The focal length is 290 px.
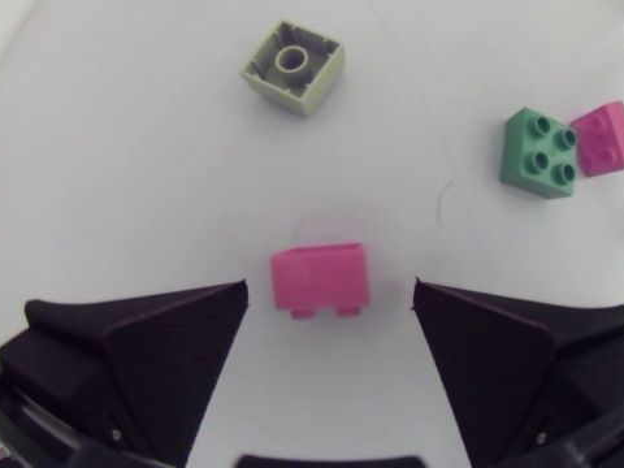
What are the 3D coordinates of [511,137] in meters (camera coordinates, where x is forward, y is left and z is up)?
(0.102, -0.087, 0.041)

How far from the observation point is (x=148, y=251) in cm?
13.9

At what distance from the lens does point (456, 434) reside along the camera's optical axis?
0.381 feet

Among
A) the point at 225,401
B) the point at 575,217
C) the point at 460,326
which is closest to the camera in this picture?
the point at 460,326

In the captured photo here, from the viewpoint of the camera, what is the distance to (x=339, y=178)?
0.12 m

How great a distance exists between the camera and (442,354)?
8.4cm

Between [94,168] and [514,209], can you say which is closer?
[514,209]

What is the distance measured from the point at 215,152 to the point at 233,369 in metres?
0.11

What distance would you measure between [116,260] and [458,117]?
194 mm

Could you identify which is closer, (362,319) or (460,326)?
(460,326)

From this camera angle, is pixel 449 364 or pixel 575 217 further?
pixel 575 217

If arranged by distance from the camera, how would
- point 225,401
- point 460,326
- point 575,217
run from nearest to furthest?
1. point 460,326
2. point 575,217
3. point 225,401

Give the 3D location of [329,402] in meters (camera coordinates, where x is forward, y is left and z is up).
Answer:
(0.126, -0.007, -0.082)

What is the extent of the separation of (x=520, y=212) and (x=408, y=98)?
0.07m

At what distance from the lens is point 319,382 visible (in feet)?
0.42

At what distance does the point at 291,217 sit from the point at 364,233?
0.03m

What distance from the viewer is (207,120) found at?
0.13 m

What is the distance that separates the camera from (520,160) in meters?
0.09

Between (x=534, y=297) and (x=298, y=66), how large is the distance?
15.3 centimetres

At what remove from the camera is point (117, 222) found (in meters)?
0.14

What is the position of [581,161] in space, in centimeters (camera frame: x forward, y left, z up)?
(10.0, -13.7, 3.4)

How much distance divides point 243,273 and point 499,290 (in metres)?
0.12

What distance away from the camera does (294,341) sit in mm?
128
